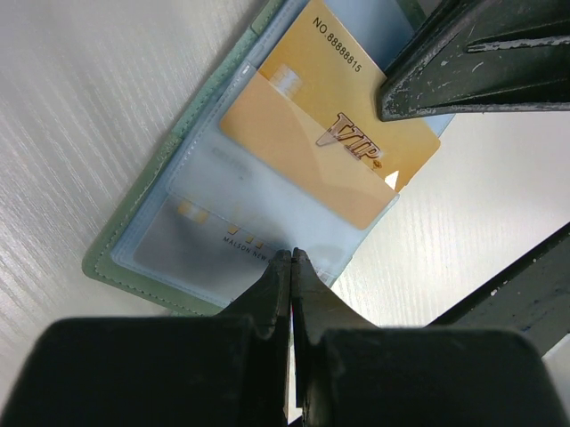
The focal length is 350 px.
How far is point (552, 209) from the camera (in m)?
0.250
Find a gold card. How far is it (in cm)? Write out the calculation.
Pixel: (304, 116)
Opposite edges: (293, 182), (378, 69)
Size in pixels = √((378 − 293)² + (182 − 69)²) = 141 px
True size ≈ 5.4 cm
Depth = focal length × true size ÷ size in pixels = 350 × 5.4 ÷ 141 = 13.4 cm
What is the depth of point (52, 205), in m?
0.112
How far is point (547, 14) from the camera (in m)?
0.111
